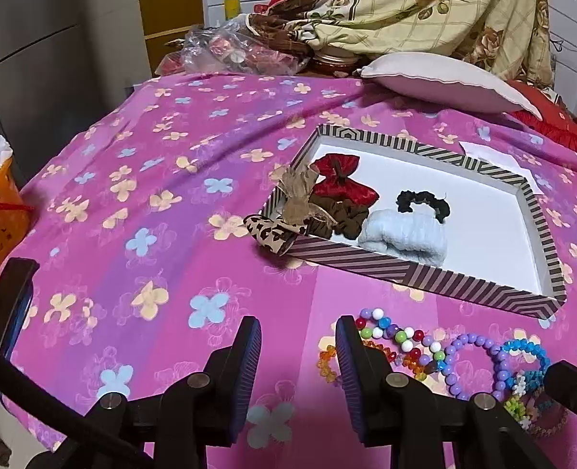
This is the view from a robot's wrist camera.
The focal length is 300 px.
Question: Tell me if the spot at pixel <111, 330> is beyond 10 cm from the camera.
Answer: yes

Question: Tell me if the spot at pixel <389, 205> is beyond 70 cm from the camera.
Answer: no

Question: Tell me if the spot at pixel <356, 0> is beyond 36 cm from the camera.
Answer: yes

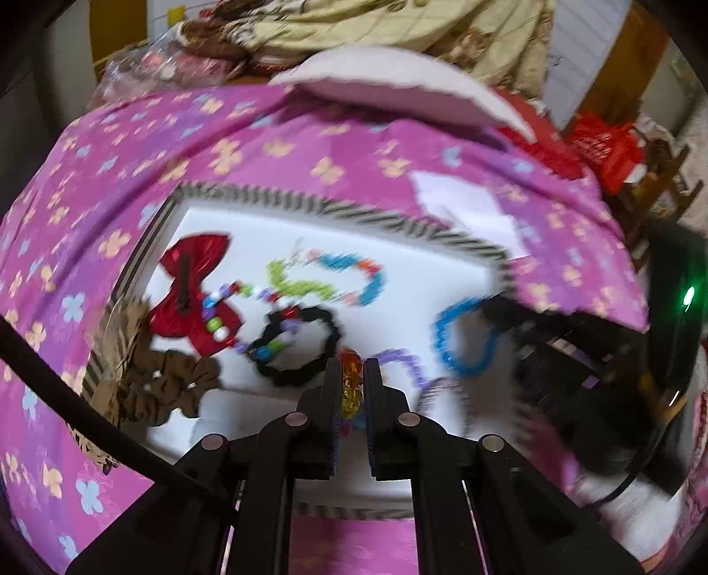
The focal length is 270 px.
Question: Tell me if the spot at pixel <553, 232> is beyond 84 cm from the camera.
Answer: no

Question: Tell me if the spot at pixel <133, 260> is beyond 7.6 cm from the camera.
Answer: yes

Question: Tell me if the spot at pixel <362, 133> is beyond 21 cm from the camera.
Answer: yes

